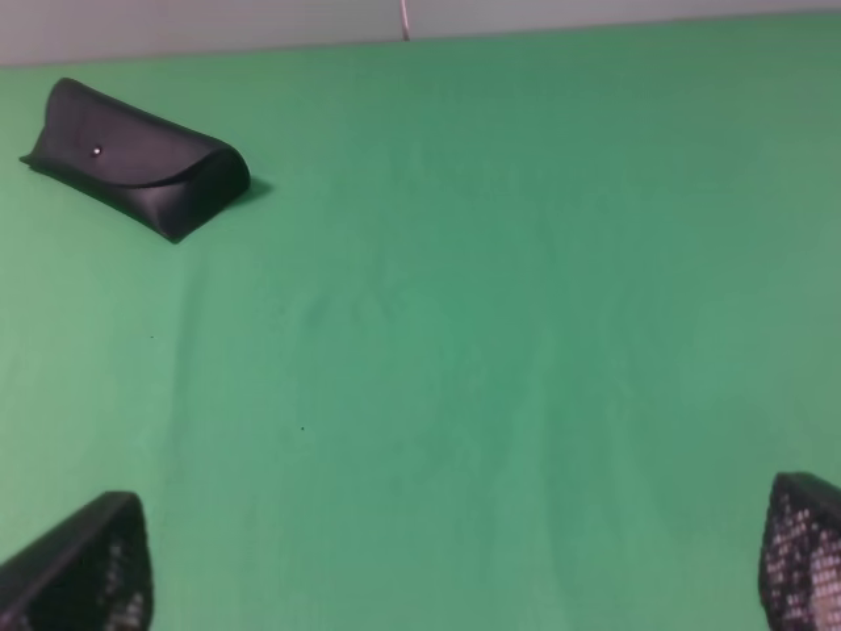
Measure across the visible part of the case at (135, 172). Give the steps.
Real size ≈ 6.9 cm
Opposite edges: (119, 209), (159, 117)
Size in pixels = √((159 - 119)² + (209 - 117)²) = 100 px
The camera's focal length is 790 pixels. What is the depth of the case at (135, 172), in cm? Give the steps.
Distance = focal length × real size / size in pixels = 790 × 6.9 / 100 = 54.5 cm
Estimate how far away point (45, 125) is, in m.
0.58
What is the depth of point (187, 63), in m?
0.67
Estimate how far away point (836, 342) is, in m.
0.42
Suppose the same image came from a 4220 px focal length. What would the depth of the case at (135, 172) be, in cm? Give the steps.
Distance = focal length × real size / size in pixels = 4220 × 6.9 / 100 = 291.2 cm
